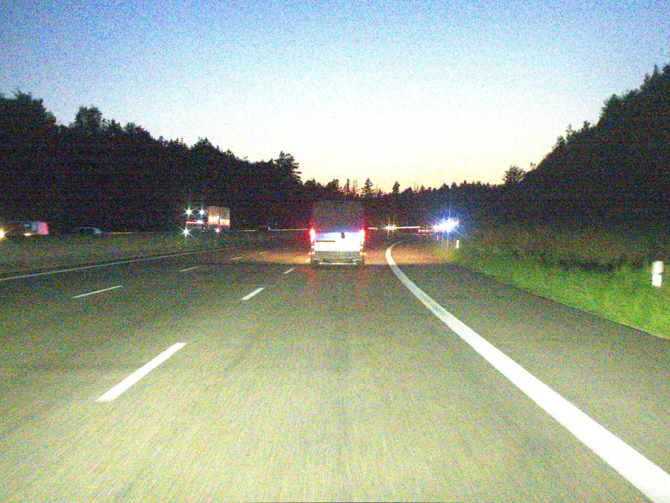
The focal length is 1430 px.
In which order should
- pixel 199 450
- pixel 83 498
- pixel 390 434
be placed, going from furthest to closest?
1. pixel 390 434
2. pixel 199 450
3. pixel 83 498

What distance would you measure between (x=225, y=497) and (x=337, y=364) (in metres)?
7.95

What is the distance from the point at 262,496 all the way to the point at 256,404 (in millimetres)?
4182

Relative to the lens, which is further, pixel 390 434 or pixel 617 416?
pixel 617 416

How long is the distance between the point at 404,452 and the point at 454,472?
2.65 feet

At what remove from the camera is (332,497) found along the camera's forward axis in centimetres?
817

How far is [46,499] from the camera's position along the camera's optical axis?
26.5 ft

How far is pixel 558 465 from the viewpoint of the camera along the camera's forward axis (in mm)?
9513

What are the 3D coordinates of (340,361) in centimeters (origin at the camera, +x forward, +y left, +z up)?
(1645, -6, -125)

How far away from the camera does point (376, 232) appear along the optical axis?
51.0 meters

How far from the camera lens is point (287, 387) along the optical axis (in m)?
13.8

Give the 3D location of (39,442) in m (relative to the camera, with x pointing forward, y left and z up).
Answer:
(10.17, 2.09, -1.34)

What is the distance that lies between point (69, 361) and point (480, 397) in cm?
524

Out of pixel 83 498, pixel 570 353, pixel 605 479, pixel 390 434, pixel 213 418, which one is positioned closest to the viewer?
pixel 83 498

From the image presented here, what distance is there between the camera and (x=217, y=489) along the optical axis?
848 cm

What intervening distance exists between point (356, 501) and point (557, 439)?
2932 mm

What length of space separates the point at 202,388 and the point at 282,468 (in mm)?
4531

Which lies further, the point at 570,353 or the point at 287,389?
the point at 570,353

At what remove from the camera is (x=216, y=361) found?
637 inches

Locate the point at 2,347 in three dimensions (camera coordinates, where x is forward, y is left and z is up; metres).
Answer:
(17.64, 4.08, -1.17)

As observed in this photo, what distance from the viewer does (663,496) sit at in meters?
8.35

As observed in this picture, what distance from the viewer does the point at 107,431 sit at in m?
10.7

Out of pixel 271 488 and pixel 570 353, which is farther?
pixel 570 353
